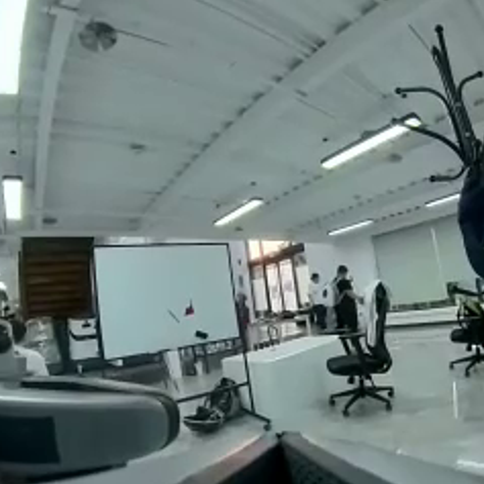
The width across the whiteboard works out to 4 ft.
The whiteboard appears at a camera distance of 8 ft.
